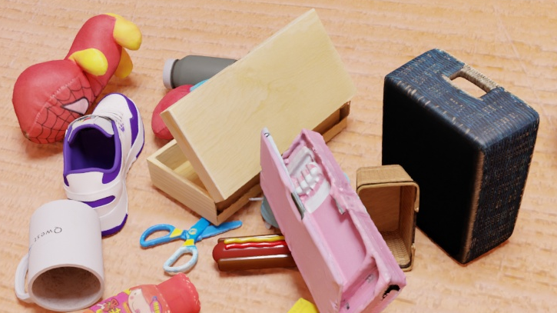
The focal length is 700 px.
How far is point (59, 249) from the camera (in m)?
0.765
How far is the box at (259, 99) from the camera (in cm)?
87.1
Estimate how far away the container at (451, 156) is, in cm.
74.3
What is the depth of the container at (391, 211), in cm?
76.2
